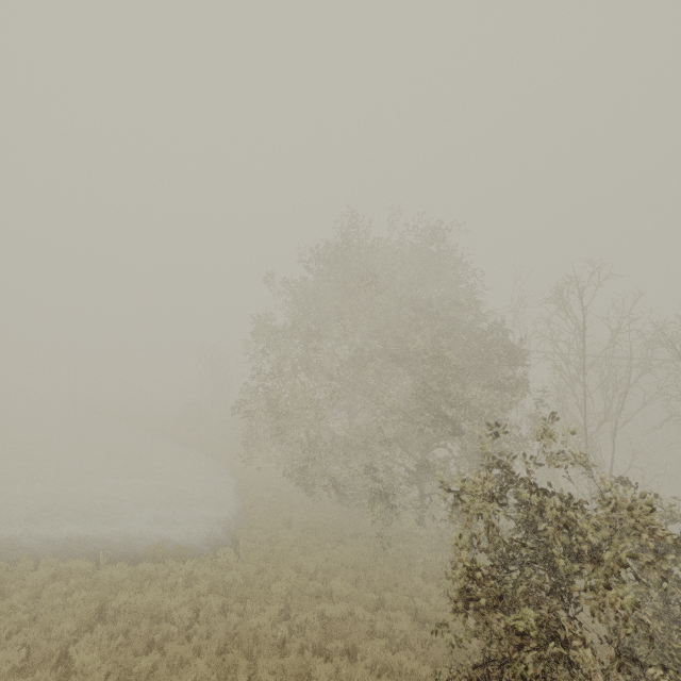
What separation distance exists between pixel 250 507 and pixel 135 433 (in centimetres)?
2340

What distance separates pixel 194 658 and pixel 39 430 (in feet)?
109

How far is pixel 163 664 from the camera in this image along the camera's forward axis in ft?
21.7

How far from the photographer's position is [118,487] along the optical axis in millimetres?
18250

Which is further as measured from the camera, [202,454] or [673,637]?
[202,454]

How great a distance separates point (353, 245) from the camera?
61.0 feet

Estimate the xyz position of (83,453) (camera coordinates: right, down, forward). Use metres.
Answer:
(-18.61, 8.21, 24.66)

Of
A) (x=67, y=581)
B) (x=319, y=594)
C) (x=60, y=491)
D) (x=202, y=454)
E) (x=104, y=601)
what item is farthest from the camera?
(x=202, y=454)

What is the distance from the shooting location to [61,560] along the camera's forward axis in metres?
10.2

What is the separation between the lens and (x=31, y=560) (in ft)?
30.1

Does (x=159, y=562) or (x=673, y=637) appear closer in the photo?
(x=673, y=637)

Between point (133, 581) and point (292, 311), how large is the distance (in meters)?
13.4

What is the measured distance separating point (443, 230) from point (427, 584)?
1598cm

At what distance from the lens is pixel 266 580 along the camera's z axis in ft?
33.8

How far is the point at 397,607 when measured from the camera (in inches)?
390

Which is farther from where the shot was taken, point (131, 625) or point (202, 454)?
point (202, 454)

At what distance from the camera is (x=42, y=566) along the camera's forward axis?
30.2 ft

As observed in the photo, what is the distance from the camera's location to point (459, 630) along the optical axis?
31.0 feet

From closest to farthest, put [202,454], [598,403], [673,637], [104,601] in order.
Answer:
[673,637] < [104,601] < [202,454] < [598,403]

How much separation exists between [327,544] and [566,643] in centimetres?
996

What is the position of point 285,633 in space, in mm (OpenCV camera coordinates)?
(-1315, 7035, 8172)
